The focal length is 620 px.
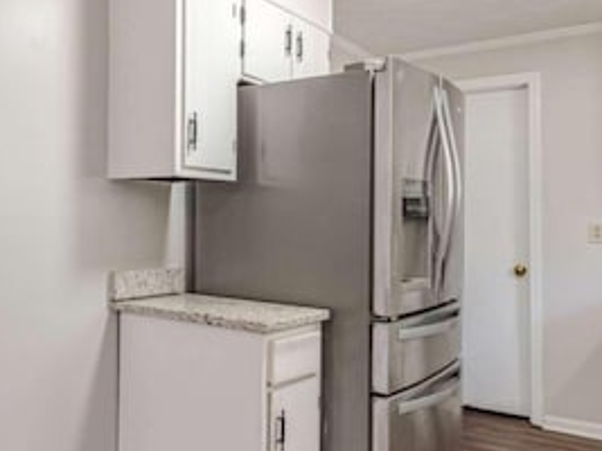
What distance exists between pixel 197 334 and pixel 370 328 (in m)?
0.60

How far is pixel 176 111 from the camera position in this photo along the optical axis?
82.7 inches

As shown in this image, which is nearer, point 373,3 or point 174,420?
point 174,420

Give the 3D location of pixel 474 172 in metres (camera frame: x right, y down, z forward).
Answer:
(1.05, -0.35, 4.47)

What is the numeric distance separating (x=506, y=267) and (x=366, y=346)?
2.38m

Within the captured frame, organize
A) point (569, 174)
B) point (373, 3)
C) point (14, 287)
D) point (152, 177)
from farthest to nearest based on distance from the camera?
point (569, 174) → point (373, 3) → point (152, 177) → point (14, 287)

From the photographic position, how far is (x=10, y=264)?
1.81m

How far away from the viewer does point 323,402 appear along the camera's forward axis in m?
2.33

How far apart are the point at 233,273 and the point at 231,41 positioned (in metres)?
0.92

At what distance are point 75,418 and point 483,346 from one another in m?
3.05

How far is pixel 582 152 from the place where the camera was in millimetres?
4172

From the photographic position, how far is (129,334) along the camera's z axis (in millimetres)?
2235

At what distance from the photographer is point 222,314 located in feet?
6.79

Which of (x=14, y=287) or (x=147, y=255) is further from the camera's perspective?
(x=147, y=255)

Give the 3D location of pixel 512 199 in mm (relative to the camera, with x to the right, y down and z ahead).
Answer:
(1250, -169, 4383)

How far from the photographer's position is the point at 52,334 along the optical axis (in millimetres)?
1974

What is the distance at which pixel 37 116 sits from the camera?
190 centimetres

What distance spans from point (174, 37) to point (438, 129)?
43.4 inches

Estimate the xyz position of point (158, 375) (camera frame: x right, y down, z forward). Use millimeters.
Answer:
(-516, 540, 2169)

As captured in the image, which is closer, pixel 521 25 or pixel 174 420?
pixel 174 420

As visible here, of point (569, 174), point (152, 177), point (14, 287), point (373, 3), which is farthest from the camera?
point (569, 174)

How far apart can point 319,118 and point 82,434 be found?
4.70 feet

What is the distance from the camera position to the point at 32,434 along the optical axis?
6.24 feet
